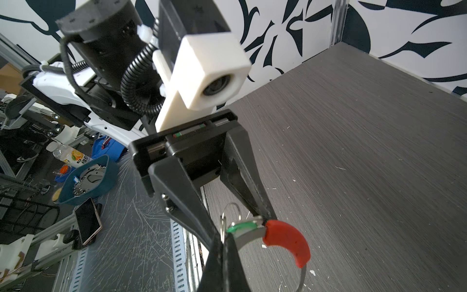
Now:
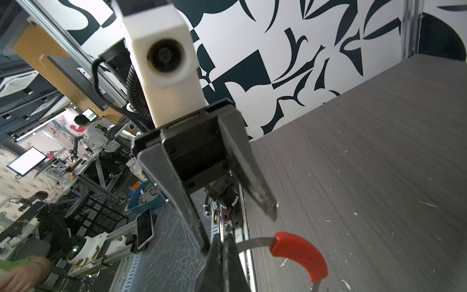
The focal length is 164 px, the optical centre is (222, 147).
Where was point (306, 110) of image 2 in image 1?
[255, 87]
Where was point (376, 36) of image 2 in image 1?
[314, 19]
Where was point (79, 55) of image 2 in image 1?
out of view
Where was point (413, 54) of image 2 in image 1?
[338, 41]
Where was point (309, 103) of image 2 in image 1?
[259, 79]
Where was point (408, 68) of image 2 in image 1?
[333, 54]
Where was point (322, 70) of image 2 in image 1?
[271, 47]
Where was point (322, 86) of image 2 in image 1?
[270, 63]
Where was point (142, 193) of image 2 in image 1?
[77, 181]
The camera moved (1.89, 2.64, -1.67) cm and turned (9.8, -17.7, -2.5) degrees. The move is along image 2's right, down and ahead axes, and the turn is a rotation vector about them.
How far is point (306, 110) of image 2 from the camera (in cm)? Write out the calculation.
In image 1: (255, 87)
Lens distortion: small
Without the rotation = (255, 87) rotated by (-9.8, 17.7, 2.5) degrees = (312, 115)
Disparity in x = 312 - 306 = 6 px, too small to triangulate
Estimated depth ≈ 74.0 cm
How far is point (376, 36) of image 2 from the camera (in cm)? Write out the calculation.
In image 1: (314, 19)
Lens distortion: small, but non-square pixels can throw off triangulation
Estimated depth ≈ 58.6 cm
